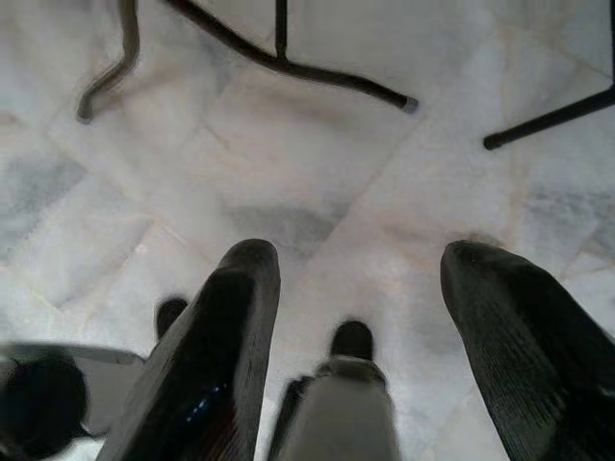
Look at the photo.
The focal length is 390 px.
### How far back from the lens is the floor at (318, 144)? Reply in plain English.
Around 675 mm.

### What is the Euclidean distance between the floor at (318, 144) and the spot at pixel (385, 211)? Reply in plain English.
I'd say 163 mm.

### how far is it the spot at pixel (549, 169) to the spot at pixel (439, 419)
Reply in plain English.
Estimated: 432 mm.

